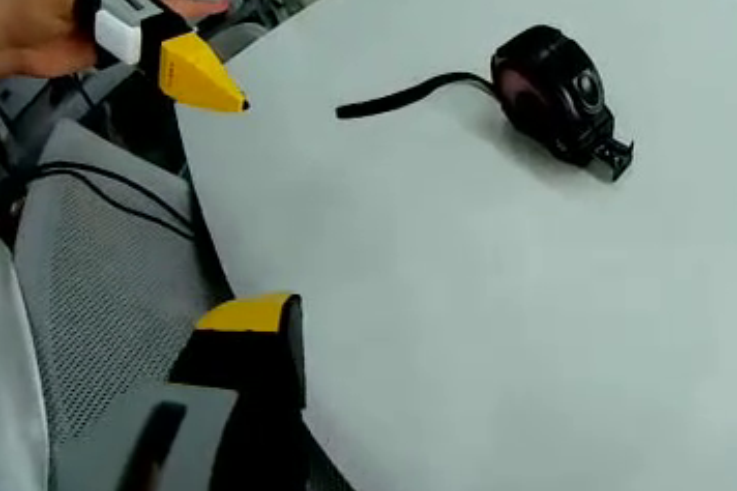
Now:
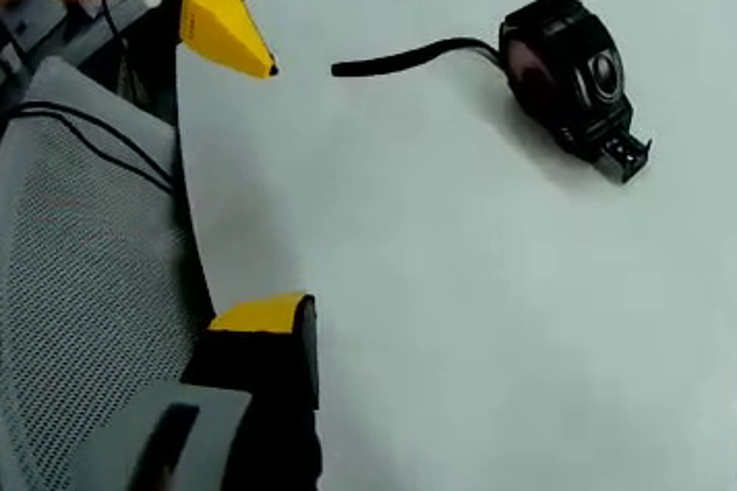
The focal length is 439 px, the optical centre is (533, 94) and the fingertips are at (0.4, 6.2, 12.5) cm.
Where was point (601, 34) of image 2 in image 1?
[580, 55]
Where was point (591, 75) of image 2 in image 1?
[576, 92]
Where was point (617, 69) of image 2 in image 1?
[598, 84]
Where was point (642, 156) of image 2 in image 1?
[627, 156]
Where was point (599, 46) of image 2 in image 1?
[581, 66]
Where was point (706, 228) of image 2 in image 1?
[691, 214]
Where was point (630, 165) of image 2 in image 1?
[618, 165]
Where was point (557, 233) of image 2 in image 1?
[562, 231]
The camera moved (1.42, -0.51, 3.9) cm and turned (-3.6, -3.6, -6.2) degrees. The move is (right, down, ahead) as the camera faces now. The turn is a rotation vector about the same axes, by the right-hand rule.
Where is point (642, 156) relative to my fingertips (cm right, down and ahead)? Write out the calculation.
Match in image 1: (627, 156)
Lens distortion: small
Corrected for the turn = (627, 156) rotated by (3.6, 3.6, 6.2) degrees = (650, 140)
Shift in y = 140 - 156 = -16 px
Pixels from centre = 140 - 94 = 46 px
Depth = (focal length * move down - pixels from centre * move ahead) / shift = (439 * (-0.51) - 46 * 3.9) / (-16) = (-223.89 - 179.4) / (-16) = -403.29 / (-16) = 25.2 cm
Right of the camera ≈ 6.5 cm
Down from the camera ≈ 3.7 cm
From the fingertips = (right, down, depth) - fingertips = (6.5, 3.7, 25.2) - (0.4, 6.2, 12.5) = (6.1, -2.5, 12.7) cm
Between the fingers? no
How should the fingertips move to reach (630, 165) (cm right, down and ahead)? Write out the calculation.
Match in image 1: (618, 165)
Lens distortion: small
Corrected for the turn = (618, 165) rotated by (3.6, 3.6, 6.2) degrees = (639, 148)
Shift in y = 148 - 165 = -17 px
Pixels from centre = 148 - 94 = 54 px
Depth = (focal length * move down - pixels from centre * move ahead) / shift = (439 * (-0.51) - 54 * 3.9) / (-17) = (-223.89 - 210.6) / (-17) = -434.49 / (-17) = 25.6 cm
Right of the camera ≈ 5.8 cm
Down from the camera ≈ 4.3 cm
From the fingertips = (right, down, depth) - fingertips = (5.8, 4.3, 25.6) - (0.4, 6.2, 12.5) = (5.4, -1.9, 13.1) cm
Between the fingers? no
